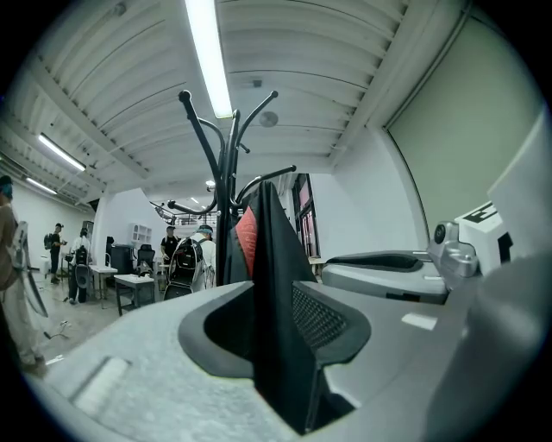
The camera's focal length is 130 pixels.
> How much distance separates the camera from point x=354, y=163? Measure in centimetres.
165.0 centimetres.
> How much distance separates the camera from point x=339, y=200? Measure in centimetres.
214.2 centimetres.
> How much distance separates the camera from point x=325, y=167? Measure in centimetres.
224.6 centimetres.
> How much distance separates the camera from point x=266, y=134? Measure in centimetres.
171.0 centimetres.
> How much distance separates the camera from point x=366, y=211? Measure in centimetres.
150.4 centimetres.
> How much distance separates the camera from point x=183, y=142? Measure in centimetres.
158.9 centimetres.
